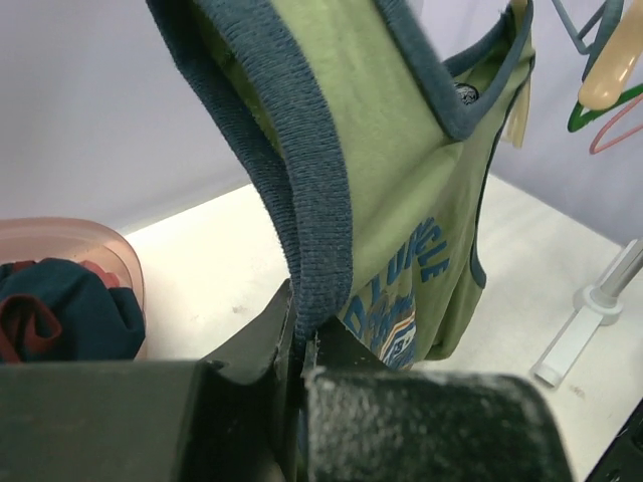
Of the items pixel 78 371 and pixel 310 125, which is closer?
pixel 78 371

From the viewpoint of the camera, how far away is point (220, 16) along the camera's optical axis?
88 millimetres

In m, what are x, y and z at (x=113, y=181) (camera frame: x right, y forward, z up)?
(-0.351, 0.667, 0.109)

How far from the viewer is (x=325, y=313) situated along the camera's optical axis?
0.100 meters

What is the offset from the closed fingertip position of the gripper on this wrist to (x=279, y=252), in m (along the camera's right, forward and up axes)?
(-0.063, 0.533, 0.005)

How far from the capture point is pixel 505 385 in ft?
0.108

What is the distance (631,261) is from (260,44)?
0.621 m

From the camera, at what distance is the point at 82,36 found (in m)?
0.512

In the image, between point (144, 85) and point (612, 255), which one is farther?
point (612, 255)

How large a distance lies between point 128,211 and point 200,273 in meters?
0.206

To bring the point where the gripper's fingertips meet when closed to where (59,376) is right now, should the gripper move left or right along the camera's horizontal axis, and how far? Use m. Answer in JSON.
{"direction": "left", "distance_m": 0.017}

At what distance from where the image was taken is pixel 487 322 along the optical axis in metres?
0.589

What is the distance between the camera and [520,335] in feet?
1.886

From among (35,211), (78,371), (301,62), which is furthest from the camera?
(35,211)

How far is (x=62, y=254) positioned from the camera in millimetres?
576

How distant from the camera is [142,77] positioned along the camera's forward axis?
0.592 meters

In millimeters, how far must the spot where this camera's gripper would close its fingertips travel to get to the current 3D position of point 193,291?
510

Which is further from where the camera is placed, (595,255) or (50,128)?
(595,255)

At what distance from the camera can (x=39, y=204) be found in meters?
0.613

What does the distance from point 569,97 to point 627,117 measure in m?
0.102

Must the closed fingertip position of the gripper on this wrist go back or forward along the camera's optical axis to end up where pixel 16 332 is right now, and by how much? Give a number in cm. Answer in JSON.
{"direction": "forward", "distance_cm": 20.3}

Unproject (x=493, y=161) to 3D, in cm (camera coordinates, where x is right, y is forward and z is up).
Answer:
(40.1, 90.4, 19.4)

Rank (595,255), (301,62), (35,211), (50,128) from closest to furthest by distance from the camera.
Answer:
(301,62) → (50,128) → (35,211) → (595,255)

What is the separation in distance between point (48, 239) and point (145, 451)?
0.658 m

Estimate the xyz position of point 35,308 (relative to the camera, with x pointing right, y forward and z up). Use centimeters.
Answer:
(-26.3, 36.2, -5.9)

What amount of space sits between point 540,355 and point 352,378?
0.620 m

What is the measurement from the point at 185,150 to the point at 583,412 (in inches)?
28.79
